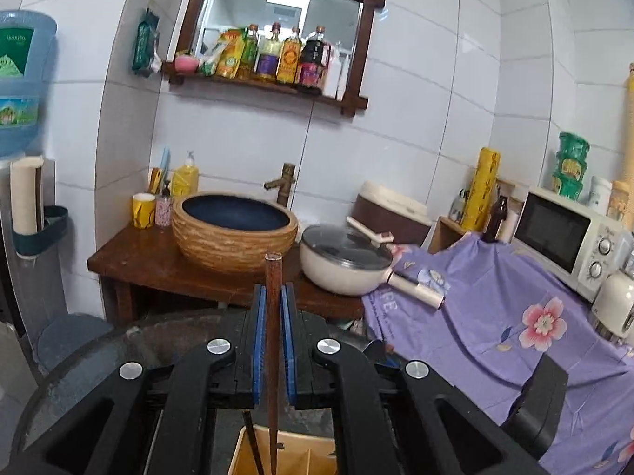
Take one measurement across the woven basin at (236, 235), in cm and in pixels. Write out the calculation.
Actual size ≈ 34.3 cm
Opposite edges: (171, 219), (289, 248)
Size in the image = √((289 - 171)² + (248 - 219)²) = 122 px
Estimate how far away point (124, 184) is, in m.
0.867
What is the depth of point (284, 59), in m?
0.889
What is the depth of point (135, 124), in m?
0.850
